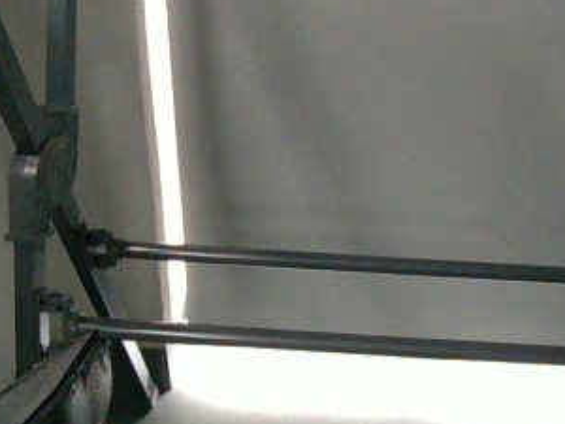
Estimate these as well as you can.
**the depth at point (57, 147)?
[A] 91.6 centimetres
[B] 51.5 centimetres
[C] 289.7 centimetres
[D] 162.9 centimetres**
[A]

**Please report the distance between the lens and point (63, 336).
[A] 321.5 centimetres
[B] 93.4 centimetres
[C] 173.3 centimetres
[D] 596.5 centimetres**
[B]

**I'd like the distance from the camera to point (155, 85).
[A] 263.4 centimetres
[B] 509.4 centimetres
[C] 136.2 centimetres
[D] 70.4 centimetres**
[C]

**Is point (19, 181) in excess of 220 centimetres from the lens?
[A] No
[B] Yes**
[A]

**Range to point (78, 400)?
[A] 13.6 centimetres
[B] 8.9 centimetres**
[B]

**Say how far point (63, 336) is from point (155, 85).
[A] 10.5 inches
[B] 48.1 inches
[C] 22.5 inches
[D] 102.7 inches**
[C]

